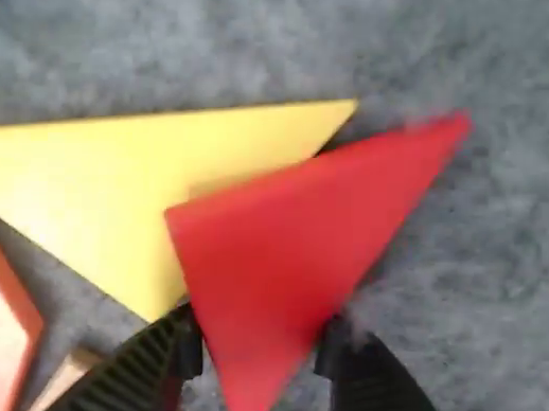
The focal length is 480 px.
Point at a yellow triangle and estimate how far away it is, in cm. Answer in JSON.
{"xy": [87, 186], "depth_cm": 10.8}
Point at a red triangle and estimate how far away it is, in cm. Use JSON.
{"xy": [275, 250], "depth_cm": 10.6}
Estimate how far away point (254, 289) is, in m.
0.109
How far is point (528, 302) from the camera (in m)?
0.120
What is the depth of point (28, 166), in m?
0.107
